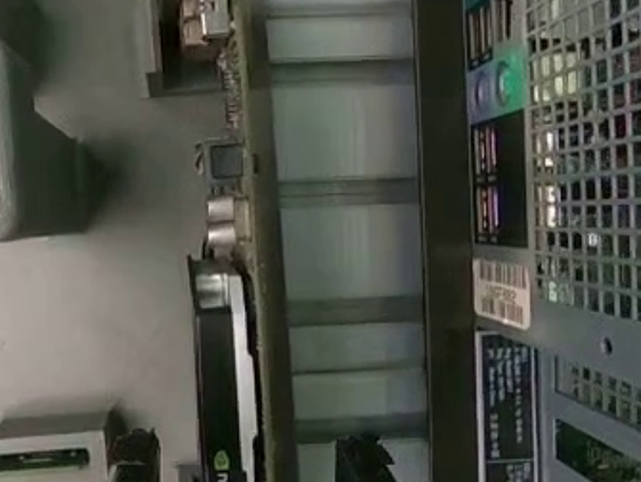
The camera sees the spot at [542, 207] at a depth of 19.8 centimeters.
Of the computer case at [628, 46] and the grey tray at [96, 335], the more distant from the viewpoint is the grey tray.
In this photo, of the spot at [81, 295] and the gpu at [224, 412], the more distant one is the spot at [81, 295].
